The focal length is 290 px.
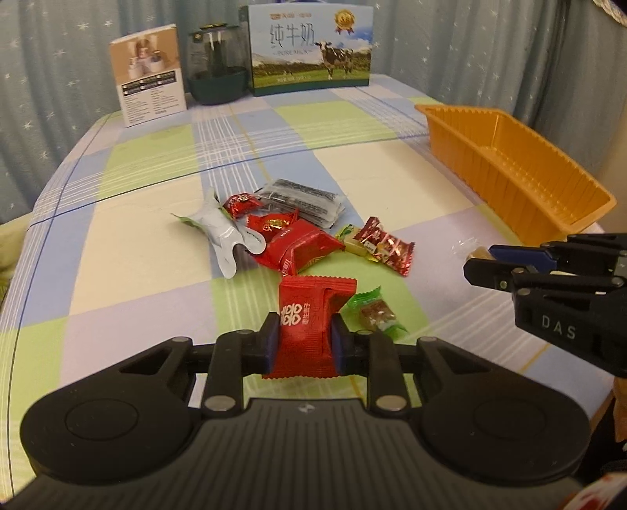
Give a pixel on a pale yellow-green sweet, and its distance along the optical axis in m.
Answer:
(354, 244), 0.245 m

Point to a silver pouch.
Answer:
(220,232)

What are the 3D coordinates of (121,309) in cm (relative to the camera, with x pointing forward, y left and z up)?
(20.9, 15.6, -5.2)

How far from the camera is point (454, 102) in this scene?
1.016 metres

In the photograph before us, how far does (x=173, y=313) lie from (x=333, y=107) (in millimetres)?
449

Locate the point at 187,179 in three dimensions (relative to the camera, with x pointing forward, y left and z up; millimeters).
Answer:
(336, 147, 86)

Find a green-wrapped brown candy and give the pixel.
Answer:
(376, 318)

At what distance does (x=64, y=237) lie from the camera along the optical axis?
0.875 ft

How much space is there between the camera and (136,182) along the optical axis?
13.19 inches

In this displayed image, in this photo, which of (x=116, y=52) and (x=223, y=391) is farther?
(x=116, y=52)

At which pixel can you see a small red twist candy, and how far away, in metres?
[241, 204], 0.277 metres

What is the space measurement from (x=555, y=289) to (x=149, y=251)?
314 mm

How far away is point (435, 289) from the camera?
0.746 ft

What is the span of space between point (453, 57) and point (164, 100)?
1.037m

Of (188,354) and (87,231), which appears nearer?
(188,354)

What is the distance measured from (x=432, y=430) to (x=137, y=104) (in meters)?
0.633

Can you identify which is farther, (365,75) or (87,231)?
(365,75)

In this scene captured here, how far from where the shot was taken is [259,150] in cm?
38.1

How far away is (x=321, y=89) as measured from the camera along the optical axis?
22.79 inches

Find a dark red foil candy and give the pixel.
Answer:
[386,245]

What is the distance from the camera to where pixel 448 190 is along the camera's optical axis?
0.327 metres

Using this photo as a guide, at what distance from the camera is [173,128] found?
45.0 centimetres

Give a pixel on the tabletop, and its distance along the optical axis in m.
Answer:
(137, 243), 0.261 m
